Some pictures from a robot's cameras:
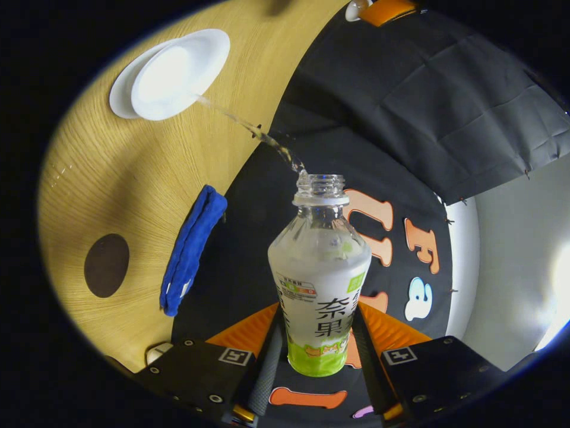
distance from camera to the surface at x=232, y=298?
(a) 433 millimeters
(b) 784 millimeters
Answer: (a)
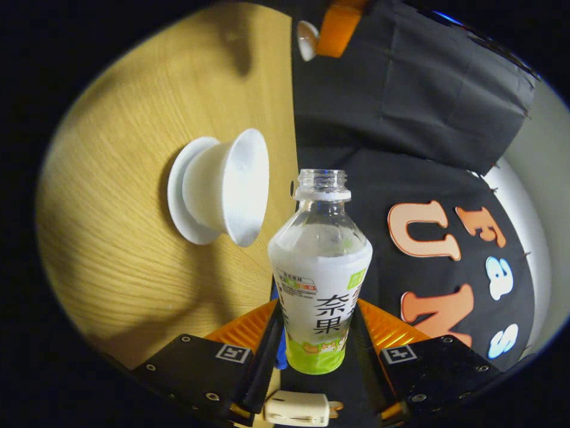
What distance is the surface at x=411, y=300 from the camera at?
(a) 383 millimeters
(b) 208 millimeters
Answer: (a)
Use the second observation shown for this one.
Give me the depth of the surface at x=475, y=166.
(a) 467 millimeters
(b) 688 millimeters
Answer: (b)
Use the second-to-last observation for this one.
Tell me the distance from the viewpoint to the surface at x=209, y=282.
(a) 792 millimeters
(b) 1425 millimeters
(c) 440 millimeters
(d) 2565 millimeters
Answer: (c)
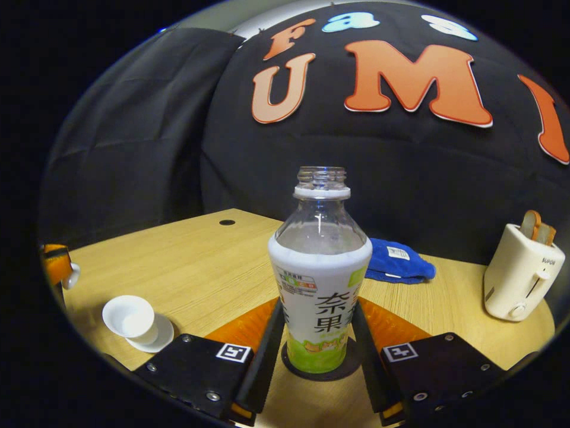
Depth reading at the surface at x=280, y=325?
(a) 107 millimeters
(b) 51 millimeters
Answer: (a)
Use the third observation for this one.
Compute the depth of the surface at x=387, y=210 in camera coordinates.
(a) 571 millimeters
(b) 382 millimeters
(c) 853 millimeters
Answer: (b)
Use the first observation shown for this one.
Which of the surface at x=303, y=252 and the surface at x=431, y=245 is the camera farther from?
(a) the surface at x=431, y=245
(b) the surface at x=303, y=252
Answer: (a)
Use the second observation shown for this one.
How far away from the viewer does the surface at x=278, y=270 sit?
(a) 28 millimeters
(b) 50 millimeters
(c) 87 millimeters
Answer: (c)
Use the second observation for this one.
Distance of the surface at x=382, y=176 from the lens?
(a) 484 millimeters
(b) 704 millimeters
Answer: (b)
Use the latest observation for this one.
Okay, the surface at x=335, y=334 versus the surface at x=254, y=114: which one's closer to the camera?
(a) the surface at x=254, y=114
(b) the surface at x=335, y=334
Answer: (b)
